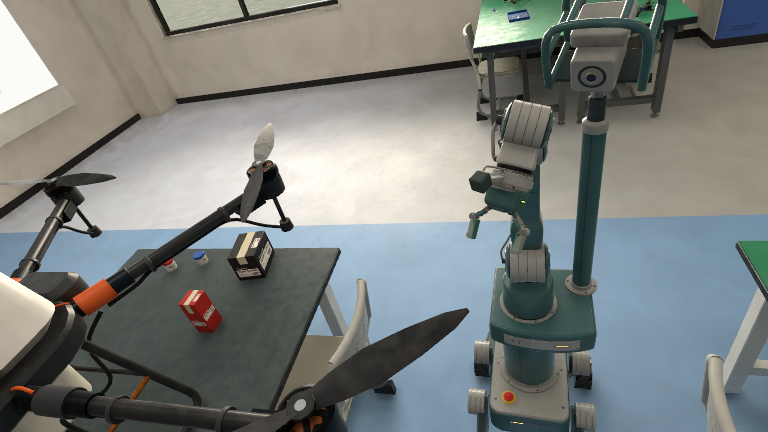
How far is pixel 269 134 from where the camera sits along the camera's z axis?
63.85 inches

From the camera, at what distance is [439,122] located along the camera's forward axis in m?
4.275

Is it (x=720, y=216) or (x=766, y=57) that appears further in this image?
(x=766, y=57)

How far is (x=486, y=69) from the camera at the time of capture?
3935mm

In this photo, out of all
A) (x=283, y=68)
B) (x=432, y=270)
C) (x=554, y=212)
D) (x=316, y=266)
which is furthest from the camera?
(x=283, y=68)

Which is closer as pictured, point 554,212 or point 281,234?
point 554,212

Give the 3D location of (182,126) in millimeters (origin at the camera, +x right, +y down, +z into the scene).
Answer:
(-2699, -1199, 5784)

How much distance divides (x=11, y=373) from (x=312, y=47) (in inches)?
207.84

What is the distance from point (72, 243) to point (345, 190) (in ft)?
8.377

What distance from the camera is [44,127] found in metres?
5.128

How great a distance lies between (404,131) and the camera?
4.281 meters

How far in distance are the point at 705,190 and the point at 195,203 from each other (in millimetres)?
4004

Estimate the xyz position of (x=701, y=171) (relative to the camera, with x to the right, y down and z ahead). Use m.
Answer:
(2.124, -0.298, 2.888)

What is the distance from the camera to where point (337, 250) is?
1.866 meters

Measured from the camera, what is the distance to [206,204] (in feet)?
12.988

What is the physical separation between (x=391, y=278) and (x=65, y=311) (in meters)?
1.826

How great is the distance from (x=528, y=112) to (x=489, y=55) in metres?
3.119

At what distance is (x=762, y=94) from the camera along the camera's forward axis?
3462mm

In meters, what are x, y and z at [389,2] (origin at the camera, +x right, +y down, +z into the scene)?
(0.064, -2.497, 5.051)

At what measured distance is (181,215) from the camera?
3.896 meters

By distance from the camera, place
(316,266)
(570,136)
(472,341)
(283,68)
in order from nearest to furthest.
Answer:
(316,266), (472,341), (570,136), (283,68)

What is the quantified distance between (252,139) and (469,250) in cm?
317.9

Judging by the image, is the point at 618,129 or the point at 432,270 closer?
the point at 432,270
